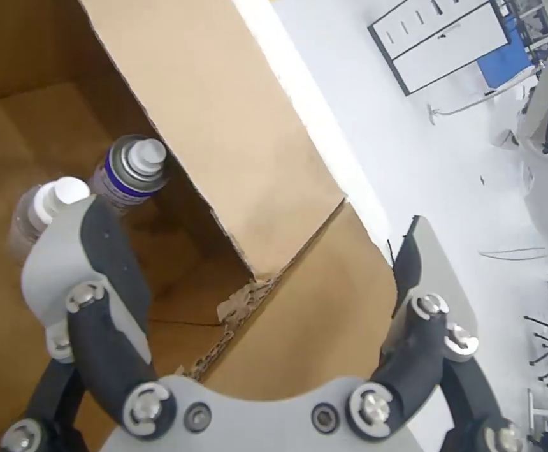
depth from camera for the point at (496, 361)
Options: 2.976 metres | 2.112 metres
2.976 metres

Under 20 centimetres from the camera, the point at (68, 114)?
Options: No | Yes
No

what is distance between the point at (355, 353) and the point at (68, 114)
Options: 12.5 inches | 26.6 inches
12.5 inches

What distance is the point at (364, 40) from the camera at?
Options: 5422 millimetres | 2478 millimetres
2478 millimetres

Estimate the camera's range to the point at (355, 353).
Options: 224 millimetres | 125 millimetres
224 millimetres

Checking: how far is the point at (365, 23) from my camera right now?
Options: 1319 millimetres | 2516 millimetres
2516 millimetres

